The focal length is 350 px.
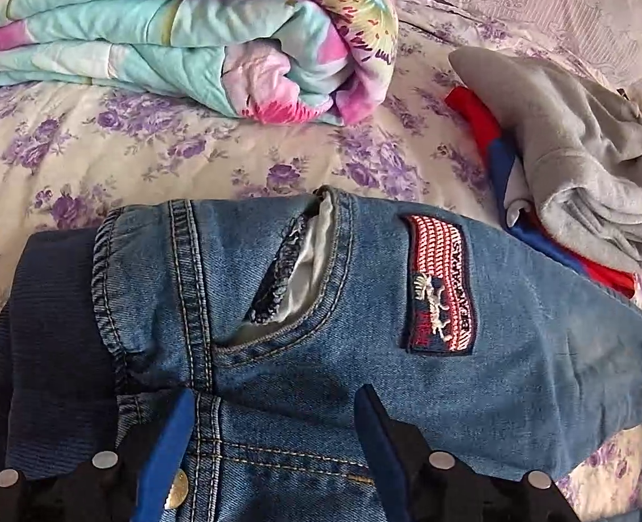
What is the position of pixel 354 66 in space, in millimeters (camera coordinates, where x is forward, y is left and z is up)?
(186, -23, 117)

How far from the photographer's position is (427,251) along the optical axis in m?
0.142

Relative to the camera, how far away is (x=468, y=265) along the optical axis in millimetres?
150

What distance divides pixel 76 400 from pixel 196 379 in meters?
0.043

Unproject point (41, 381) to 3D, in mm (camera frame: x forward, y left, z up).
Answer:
(85, 94, -38)

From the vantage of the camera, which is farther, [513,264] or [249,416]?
[513,264]

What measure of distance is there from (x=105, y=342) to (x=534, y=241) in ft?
0.938

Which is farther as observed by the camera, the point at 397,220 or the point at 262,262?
the point at 397,220

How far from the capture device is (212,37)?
0.565 feet

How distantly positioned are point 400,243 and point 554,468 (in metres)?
0.142

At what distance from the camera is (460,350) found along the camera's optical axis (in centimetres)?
13.3

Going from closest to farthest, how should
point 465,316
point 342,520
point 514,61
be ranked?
point 342,520 < point 465,316 < point 514,61

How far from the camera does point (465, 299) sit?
14.2 centimetres

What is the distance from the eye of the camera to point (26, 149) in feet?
0.486

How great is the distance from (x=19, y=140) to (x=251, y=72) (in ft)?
0.499

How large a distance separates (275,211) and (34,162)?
6.05 inches

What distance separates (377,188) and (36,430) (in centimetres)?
20.1

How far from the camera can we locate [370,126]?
8.92 inches

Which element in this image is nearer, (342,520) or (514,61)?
(342,520)

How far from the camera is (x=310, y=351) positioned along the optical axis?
4.41 inches

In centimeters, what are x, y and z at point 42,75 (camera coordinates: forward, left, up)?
(17.3, 19.9, 15.2)

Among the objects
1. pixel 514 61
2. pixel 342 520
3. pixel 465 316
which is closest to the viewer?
pixel 342 520

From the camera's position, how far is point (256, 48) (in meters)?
0.180
